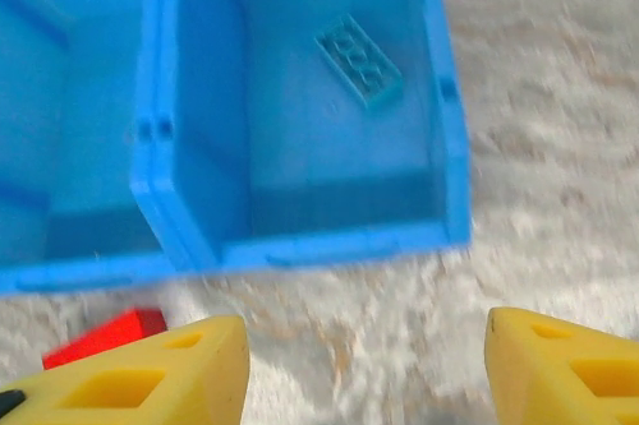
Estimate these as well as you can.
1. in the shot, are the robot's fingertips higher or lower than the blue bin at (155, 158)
lower
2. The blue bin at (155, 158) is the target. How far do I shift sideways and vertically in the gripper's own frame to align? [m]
0.101 m left, then 0.038 m down
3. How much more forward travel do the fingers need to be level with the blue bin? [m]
about 0.149 m
